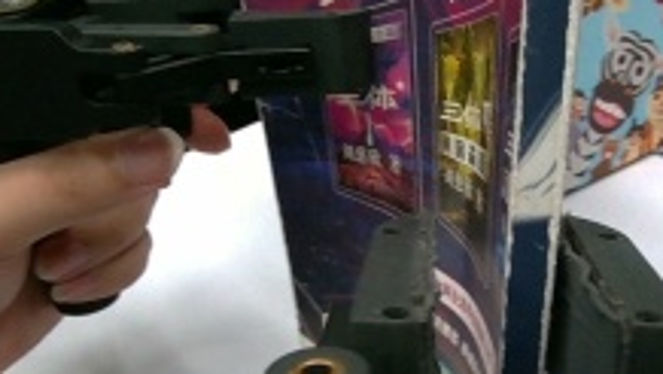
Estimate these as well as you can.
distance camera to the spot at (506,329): 8.2 cm.
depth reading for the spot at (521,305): 8.0 cm.
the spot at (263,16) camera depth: 19.1 cm.
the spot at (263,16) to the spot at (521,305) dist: 13.3 cm.
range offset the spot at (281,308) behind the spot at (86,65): 14.0 cm.
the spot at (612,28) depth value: 30.9 cm.
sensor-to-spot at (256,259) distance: 35.4 cm.
